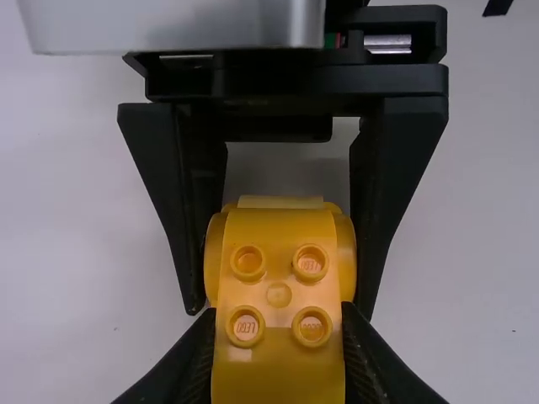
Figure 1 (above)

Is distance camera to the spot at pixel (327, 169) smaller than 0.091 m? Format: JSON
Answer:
{"value": false}
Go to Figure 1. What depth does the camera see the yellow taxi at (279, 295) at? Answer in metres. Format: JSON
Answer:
{"value_m": 0.085}
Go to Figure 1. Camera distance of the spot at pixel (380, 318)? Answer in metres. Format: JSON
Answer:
{"value_m": 0.135}
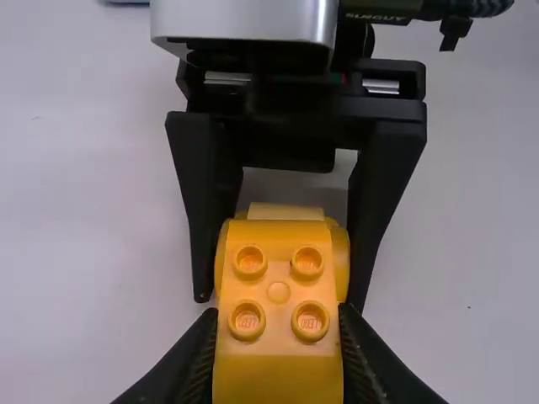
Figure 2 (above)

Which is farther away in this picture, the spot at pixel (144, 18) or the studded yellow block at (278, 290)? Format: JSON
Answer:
{"value": "spot at pixel (144, 18)"}
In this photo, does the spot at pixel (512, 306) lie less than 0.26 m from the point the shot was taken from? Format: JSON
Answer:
{"value": true}
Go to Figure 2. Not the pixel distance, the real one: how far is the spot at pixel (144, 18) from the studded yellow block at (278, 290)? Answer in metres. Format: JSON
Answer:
{"value_m": 0.350}
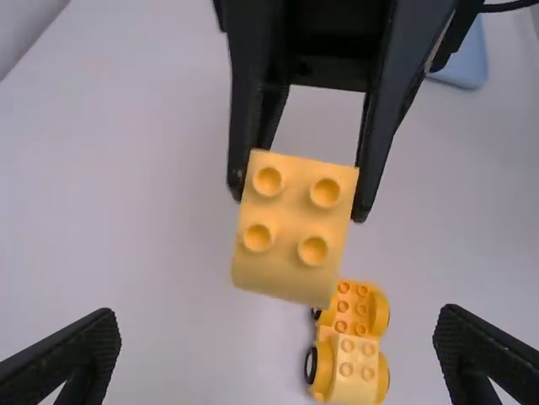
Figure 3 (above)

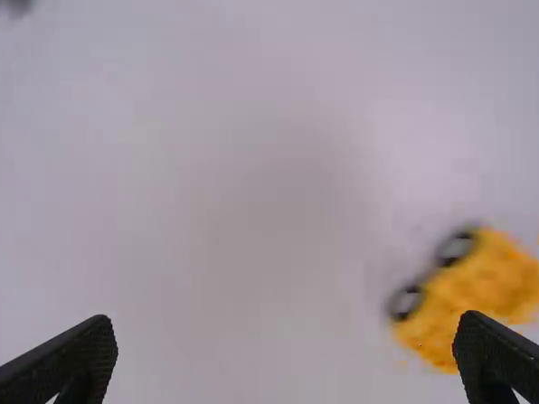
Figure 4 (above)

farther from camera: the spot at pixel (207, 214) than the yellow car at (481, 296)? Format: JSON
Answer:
{"value": true}
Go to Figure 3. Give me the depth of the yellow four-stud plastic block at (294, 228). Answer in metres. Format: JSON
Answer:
{"value_m": 0.094}
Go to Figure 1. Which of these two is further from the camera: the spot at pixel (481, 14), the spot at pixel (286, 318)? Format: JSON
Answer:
{"value": "spot at pixel (481, 14)"}
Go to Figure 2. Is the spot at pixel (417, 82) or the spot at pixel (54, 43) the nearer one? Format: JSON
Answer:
{"value": "spot at pixel (417, 82)"}
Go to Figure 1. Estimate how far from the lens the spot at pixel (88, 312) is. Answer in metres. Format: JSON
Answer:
{"value_m": 0.137}
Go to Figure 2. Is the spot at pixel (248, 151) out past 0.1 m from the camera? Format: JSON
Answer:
{"value": true}
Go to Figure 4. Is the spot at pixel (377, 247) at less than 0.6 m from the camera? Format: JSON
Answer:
{"value": true}
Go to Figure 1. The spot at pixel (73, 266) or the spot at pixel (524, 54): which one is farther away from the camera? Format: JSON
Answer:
{"value": "spot at pixel (524, 54)"}
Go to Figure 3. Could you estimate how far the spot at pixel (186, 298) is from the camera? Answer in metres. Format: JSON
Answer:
{"value_m": 0.279}
